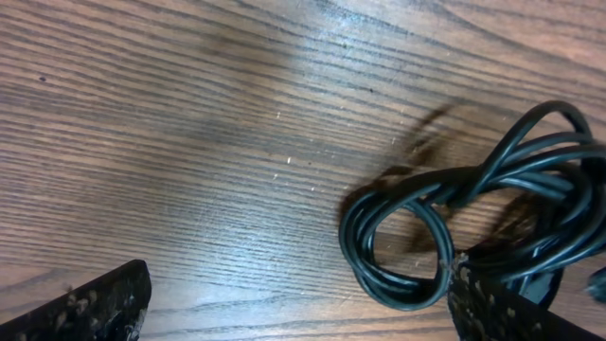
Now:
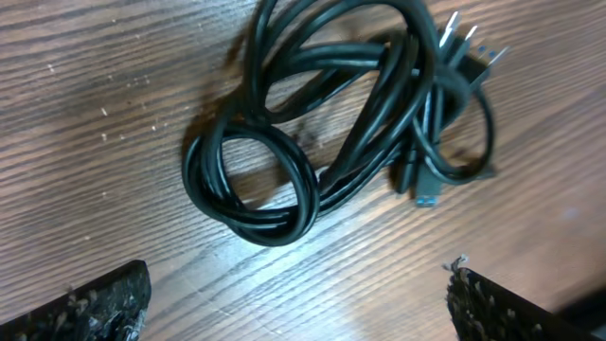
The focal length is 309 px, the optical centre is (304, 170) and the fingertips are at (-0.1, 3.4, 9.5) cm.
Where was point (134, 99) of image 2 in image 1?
[315, 163]
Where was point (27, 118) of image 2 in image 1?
[233, 138]
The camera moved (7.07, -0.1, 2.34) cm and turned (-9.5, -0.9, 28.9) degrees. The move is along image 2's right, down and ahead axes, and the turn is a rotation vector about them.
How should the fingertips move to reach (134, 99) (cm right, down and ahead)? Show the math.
In image 1: (315, 163)
Lens distortion: small
Without the rotation = (315, 163) rotated by (9.5, 0.9, -28.9) degrees = (302, 107)
Disparity in x = 302 - 134 = 168 px
Pixels from centre = 302 - 304 = -2 px
Depth = (focal length · move right - pixels from centre · move ahead) / disparity = (309 · 7.07 - (-2) · 2.34) / 168 = (2184.63 - (-4.68)) / 168 = 2189.31 / 168 = 13.0 cm
Right of the camera = (x - centre x) · depth / focal length = (134 - 304) · 13.0 / 309 = -7.2 cm
Down from the camera = (y - centre y) · depth / focal length = (99 - 170) · 13.0 / 309 = -3.0 cm
From the fingertips = (right, down, depth) - fingertips = (-7.2, -3.0, 13.0) - (-0.1, 3.4, 9.5) = (-7.1, -6.4, 3.5) cm
Between the fingers? no
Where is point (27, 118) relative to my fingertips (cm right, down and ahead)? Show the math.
In image 1: (233, 138)
Lens distortion: small
Without the rotation = (233, 138) rotated by (9.5, 0.9, -28.9) degrees = (217, 126)
Disparity in x = 217 - 27 = 190 px
Pixels from centre = 217 - 304 = -87 px
Depth = (focal length · move right - pixels from centre · move ahead) / disparity = (309 · 7.07 - (-87) · 2.34) / 190 = (2184.63 - (-203.58)) / 190 = 2388.21 / 190 = 12.6 cm
Right of the camera = (x - centre x) · depth / focal length = (27 - 304) · 12.6 / 309 = -11.3 cm
Down from the camera = (y - centre y) · depth / focal length = (118 - 170) · 12.6 / 309 = -2.1 cm
From the fingertips = (right, down, depth) - fingertips = (-11.3, -2.1, 12.6) - (-0.1, 3.4, 9.5) = (-11.2, -5.5, 3.1) cm
Between the fingers? no
